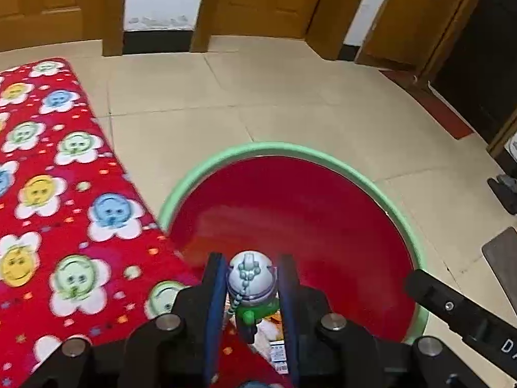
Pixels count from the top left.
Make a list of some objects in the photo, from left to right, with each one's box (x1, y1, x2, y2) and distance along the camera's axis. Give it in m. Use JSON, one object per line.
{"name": "red basin", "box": [160, 144, 426, 341], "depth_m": 0.353}
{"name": "red doormat", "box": [382, 71, 473, 139], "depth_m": 1.985}

